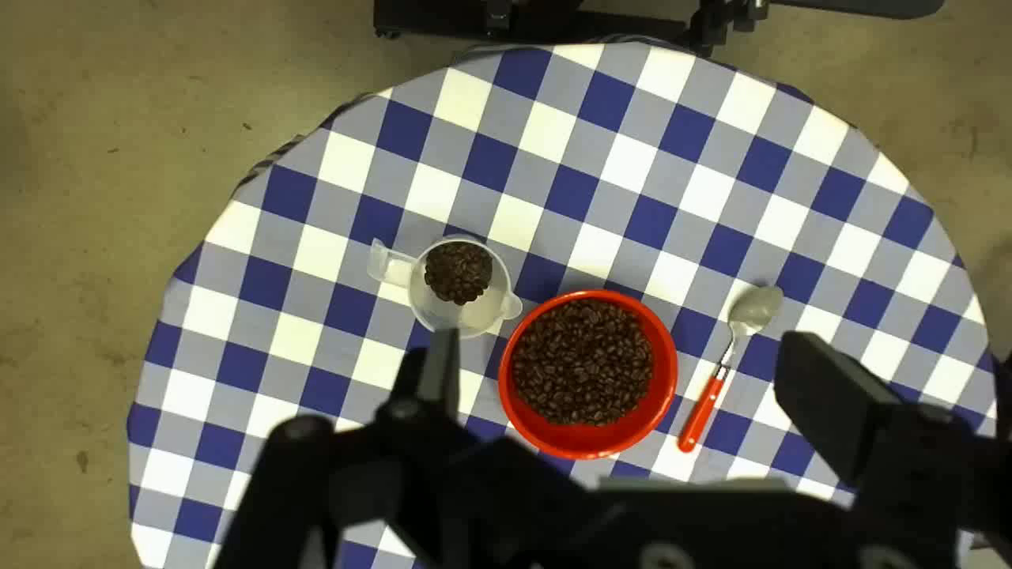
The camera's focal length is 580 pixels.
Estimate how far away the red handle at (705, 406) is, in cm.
60.1
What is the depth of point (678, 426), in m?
0.598
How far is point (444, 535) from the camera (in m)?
0.102
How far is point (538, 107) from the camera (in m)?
0.527
